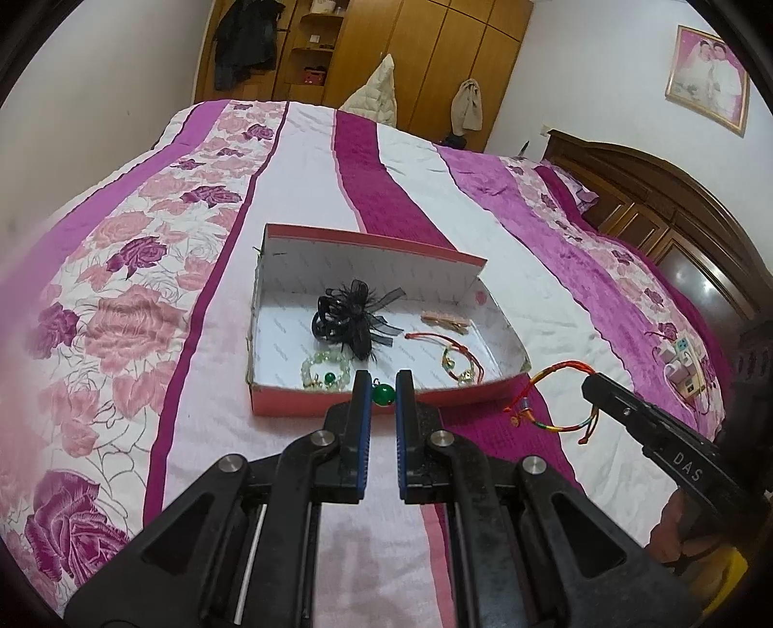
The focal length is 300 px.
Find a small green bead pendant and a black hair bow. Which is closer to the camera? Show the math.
Small green bead pendant: pixel (383, 394), depth ~ 11.9 cm
Black hair bow: pixel (356, 319), depth ~ 28.2 cm
Comparison: 11.9 < 28.2
Closer: small green bead pendant
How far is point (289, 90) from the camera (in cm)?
206.2
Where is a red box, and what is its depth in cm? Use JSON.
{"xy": [308, 409], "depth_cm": 21.7}
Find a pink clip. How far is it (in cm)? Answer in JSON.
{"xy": [444, 319], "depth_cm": 36.4}
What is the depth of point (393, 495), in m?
0.20
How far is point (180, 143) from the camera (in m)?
0.70
